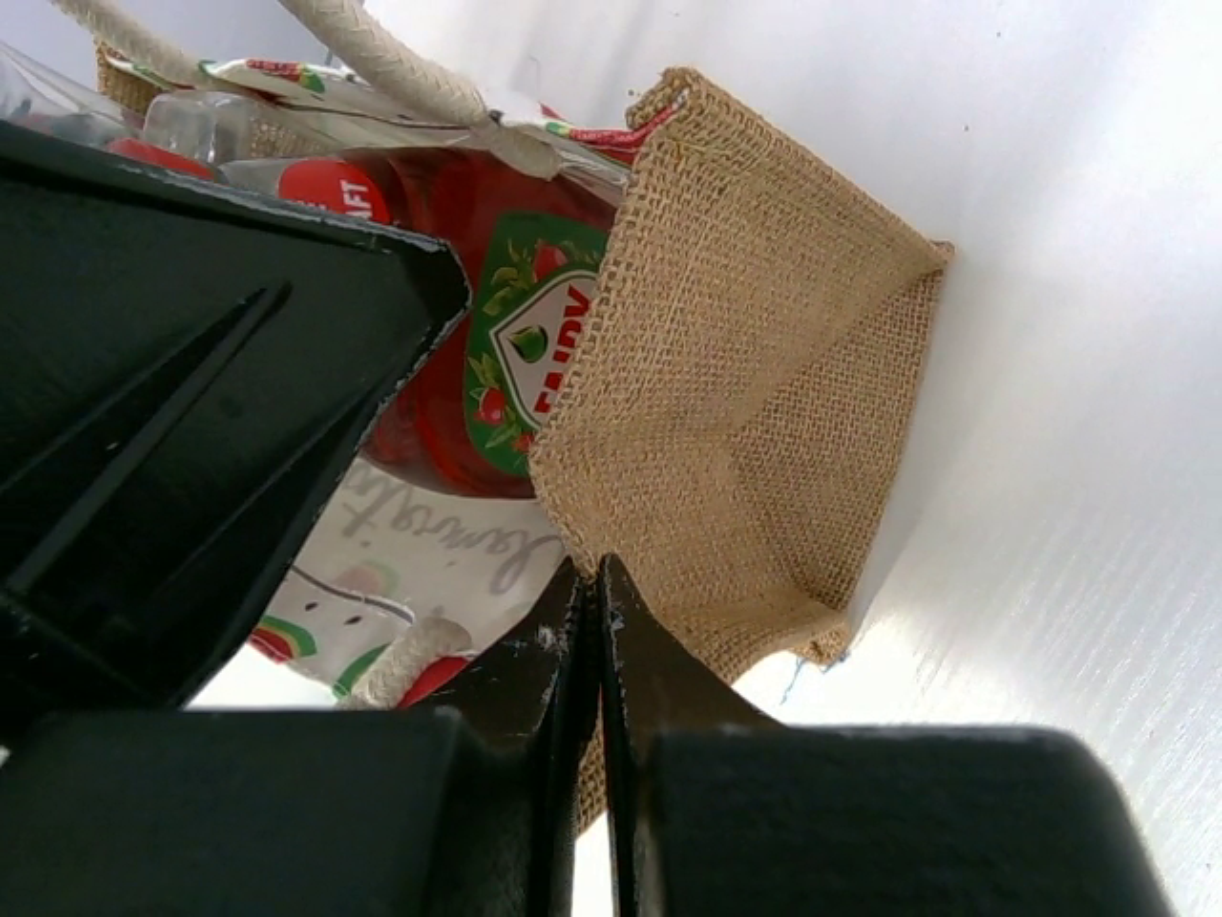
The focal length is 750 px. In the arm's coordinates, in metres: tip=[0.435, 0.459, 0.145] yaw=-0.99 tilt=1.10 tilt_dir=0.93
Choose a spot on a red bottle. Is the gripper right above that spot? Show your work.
Red bottle: at (527, 237)
Spot straight below the gripper: (592, 566)
Error right in the picture: about -0.016 m
Error up in the picture: about 0.072 m
Picture right, in the arm's axes = (cos(yaw), sin(yaw)) = (cos(-0.99), sin(-0.99)) = (0.549, -0.836)
Picture up, in the arm's axes = (-sin(yaw), cos(yaw)) = (0.836, 0.549)
Move = error right * picture right + error up * picture up = -0.016 * (0.549, -0.836) + 0.072 * (0.836, 0.549) = (0.051, 0.053) m
New position = tip + move = (0.435, 0.459) + (0.051, 0.053) = (0.486, 0.512) m
Distance to move = sqrt(0.051^2 + 0.053^2) = 0.074 m
Lined up (within 0.02 m)? 0.074 >= 0.02, so no
